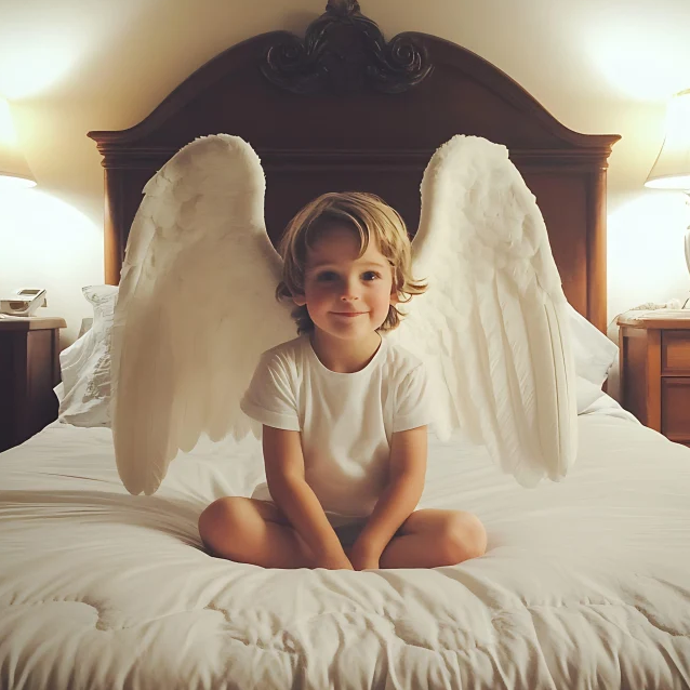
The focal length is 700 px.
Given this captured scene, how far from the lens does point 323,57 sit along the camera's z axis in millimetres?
2348

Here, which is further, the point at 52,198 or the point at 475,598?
the point at 52,198

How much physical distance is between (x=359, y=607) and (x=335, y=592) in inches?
1.7

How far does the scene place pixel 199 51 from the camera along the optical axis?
2.51 metres

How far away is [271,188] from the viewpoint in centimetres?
232

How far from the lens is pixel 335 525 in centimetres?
106

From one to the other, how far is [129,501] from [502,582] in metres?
0.65

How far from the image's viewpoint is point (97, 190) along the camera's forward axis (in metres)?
2.53

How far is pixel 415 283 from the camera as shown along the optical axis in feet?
3.66

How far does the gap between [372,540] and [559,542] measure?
0.81 feet

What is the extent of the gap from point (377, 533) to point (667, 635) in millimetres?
388

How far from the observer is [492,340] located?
47.5 inches

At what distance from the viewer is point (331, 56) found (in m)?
2.36

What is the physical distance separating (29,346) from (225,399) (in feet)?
3.81

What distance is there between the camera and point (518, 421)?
45.9 inches

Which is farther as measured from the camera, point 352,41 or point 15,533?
point 352,41

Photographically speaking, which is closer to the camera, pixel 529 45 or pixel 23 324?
pixel 23 324

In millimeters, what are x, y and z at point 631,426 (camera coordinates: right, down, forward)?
(727, 207, 1776)

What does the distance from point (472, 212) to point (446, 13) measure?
1633 millimetres

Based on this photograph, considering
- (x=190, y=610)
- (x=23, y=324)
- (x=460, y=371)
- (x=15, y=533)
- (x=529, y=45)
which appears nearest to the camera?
(x=190, y=610)

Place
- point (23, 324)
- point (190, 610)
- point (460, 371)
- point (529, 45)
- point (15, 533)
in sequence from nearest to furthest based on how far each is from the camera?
point (190, 610)
point (15, 533)
point (460, 371)
point (23, 324)
point (529, 45)

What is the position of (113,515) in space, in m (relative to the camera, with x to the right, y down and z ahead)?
(-0.34, 0.25, 1.06)

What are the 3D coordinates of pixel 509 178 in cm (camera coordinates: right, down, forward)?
(28, -28, 118)
